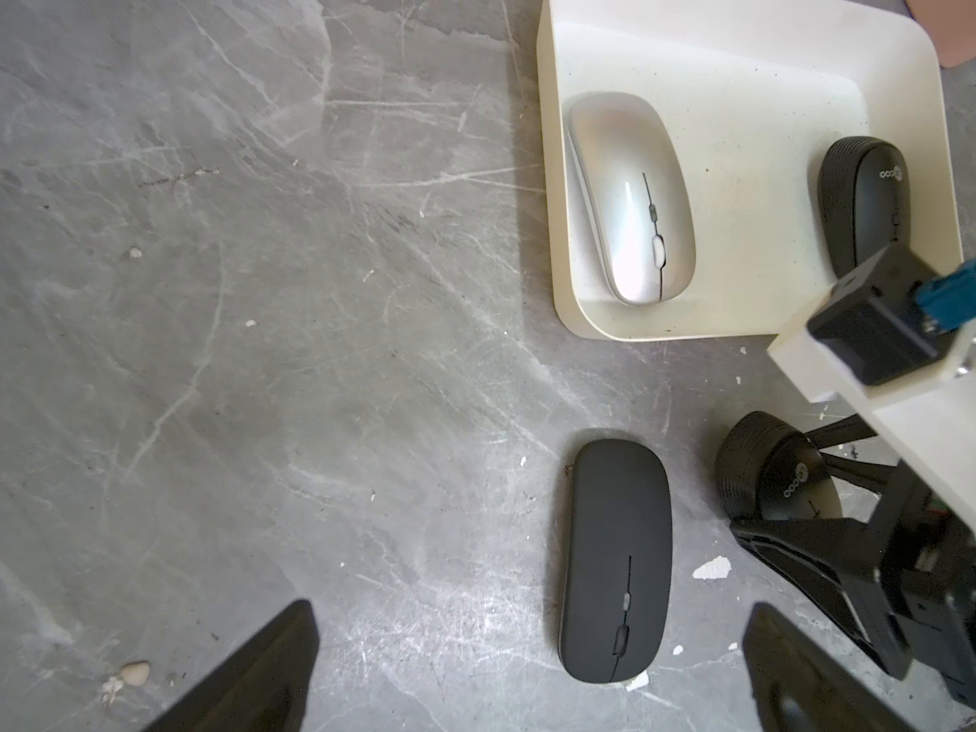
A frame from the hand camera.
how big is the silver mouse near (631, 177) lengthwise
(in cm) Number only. 10.9
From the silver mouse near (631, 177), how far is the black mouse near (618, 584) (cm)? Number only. 18.9
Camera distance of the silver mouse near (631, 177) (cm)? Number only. 22.5
